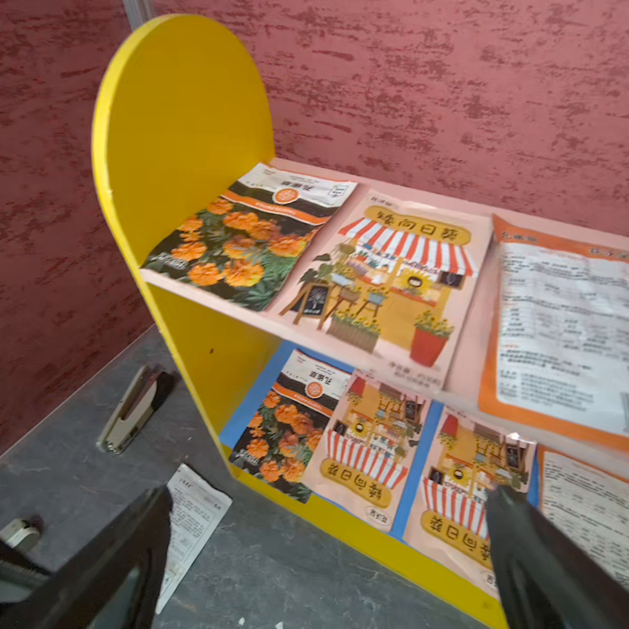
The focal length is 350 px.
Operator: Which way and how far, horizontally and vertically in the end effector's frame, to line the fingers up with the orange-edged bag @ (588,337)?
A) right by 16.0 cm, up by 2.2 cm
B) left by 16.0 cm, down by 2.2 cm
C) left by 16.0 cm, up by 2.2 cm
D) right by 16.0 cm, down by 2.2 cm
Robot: D
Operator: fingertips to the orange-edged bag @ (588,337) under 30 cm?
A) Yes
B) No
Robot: A
